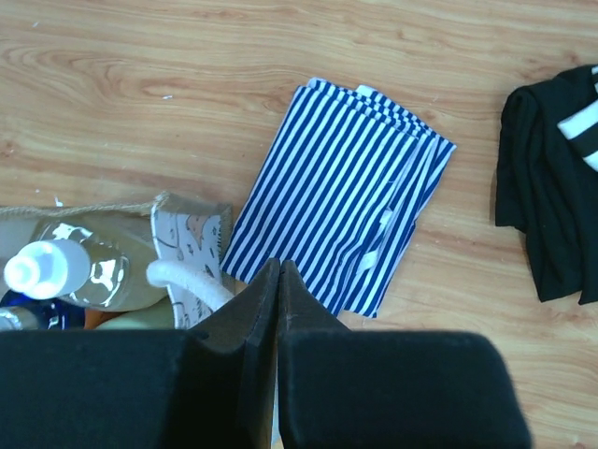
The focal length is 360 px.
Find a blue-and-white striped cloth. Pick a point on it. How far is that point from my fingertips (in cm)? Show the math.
Where the fingertips would meet: at (280, 270), depth ≈ 14.9 cm
Blue-and-white striped cloth: at (351, 172), depth ≈ 33.5 cm
Ahead = object depth - fingertip depth = 33.5 - 14.9 = 18.6 cm
Right of the fingertips ≈ 5.7 cm
Down from the fingertips ≈ -6.5 cm
Distance = √(ahead² + right² + down²) = √(18.6² + 5.7² + (-6.5)²) = 20.5 cm
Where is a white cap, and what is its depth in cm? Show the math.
Pixel: (50, 268)
Opposite edges: (47, 240), (47, 298)
Apparent size = 298 - 240 = 58 px
Physical size ≈ 3.0 cm
Distance = focal length × physical size / apparent size = 360 × 3.0 / 58 = 18.6 cm
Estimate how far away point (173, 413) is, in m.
0.03
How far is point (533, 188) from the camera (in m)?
0.31
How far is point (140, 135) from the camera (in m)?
0.37
